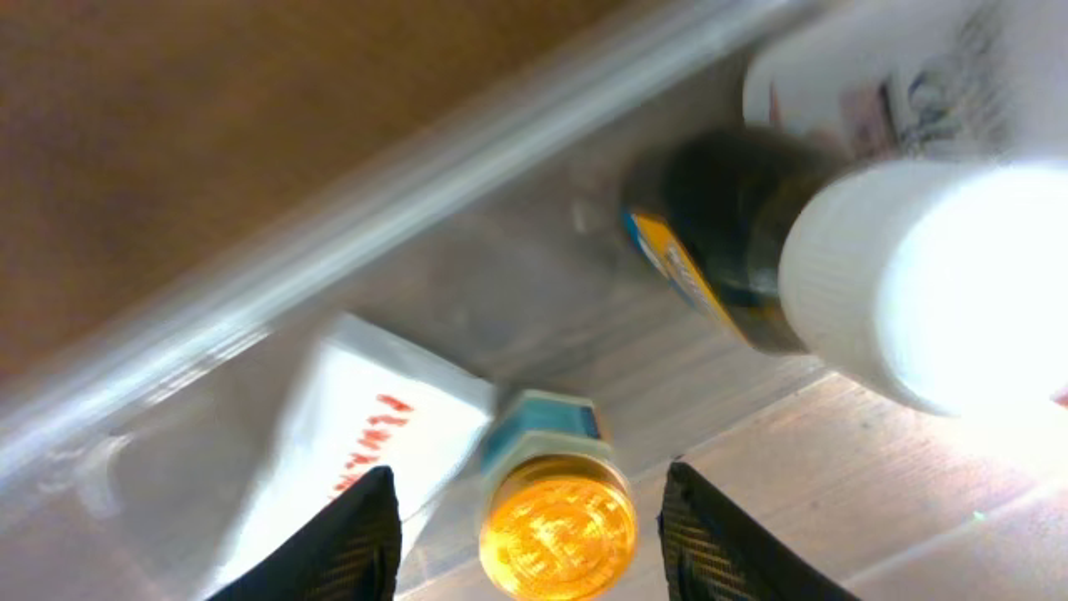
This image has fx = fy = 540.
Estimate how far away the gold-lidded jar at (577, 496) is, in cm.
13.8
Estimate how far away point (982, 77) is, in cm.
8.2
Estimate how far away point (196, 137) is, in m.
0.16
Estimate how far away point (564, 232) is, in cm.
17.3
